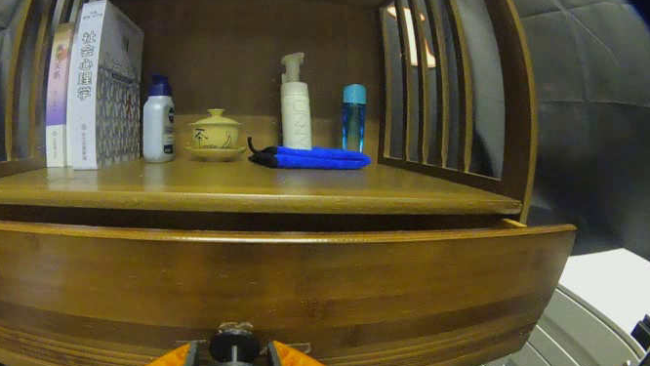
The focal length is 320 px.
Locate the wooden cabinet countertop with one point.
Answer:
(231, 186)

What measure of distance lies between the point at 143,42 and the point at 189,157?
270 millimetres

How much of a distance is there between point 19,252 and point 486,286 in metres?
0.293

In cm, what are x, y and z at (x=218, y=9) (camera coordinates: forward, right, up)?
(48.3, -16.3, 37.3)

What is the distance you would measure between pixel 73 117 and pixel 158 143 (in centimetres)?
12.2

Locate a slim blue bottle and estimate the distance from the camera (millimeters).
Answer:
[354, 119], 485 millimeters

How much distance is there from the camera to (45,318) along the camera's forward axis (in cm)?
11.7

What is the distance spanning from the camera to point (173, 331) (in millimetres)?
137

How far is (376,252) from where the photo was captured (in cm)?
16.0

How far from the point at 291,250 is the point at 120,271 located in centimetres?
8.7

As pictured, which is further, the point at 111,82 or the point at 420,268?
the point at 111,82

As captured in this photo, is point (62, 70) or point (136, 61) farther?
point (136, 61)

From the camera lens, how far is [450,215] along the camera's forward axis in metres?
0.259

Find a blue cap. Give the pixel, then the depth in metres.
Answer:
[160,87], 0.367 metres

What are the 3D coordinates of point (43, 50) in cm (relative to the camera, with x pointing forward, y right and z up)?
(25.4, -33.2, 21.6)

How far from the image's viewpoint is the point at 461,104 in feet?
1.178

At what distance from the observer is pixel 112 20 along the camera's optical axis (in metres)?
0.287

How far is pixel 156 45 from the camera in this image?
462 millimetres

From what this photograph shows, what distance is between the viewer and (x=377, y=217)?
236 millimetres

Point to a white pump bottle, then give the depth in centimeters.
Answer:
(294,104), 46.5 centimeters

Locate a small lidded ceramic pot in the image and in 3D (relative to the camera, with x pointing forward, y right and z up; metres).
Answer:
[215, 134], at (0.401, -0.141, 0.076)

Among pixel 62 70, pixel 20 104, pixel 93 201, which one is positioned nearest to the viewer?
pixel 93 201

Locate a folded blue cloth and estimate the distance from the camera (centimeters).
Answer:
(311,157), 39.7 centimeters
